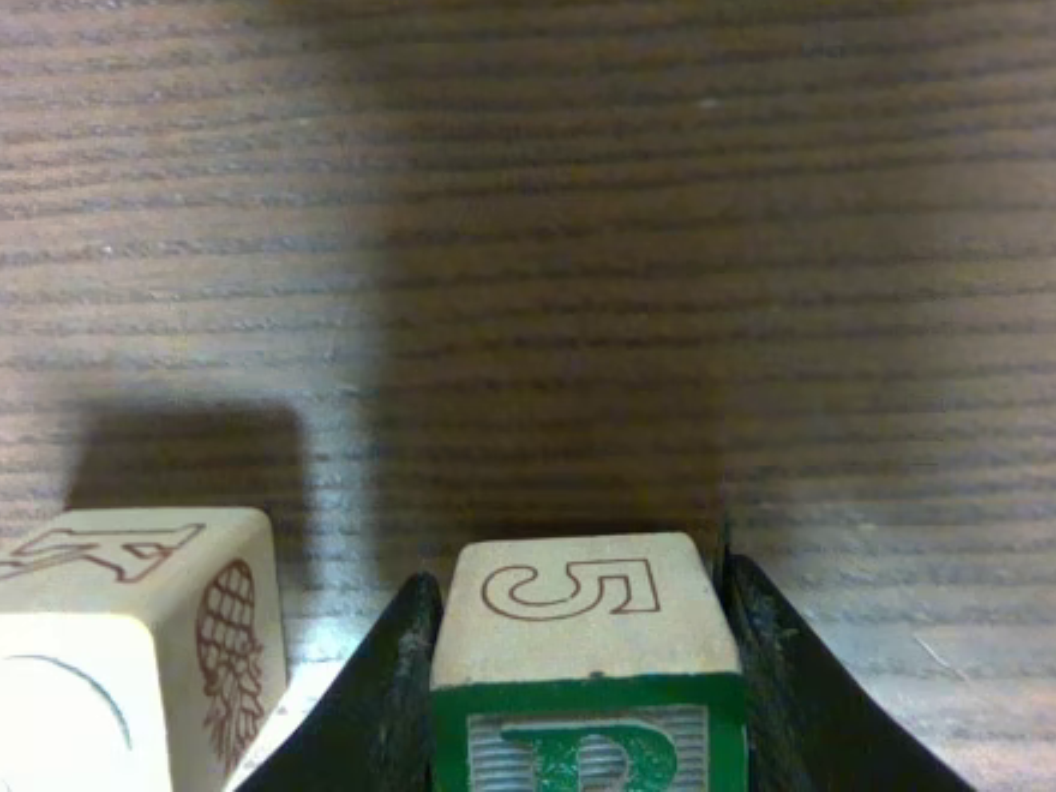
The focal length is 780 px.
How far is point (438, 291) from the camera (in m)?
0.099
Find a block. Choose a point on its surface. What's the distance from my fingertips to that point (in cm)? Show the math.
Where the fingertips would meet: at (562, 642), depth ≈ 9.5 cm
Block: at (584, 658), depth ≈ 7.4 cm
Ahead = object depth − fingertip depth = 7.4 − 9.5 = -2.1 cm
Right of the fingertips ≈ 0.2 cm
Down from the fingertips ≈ -0.6 cm
Total distance = √(ahead² + right² + down²) = √((-2.1)² + 0.2² + (-0.6)²) = 2.2 cm
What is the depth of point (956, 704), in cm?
10.5
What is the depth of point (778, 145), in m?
0.095
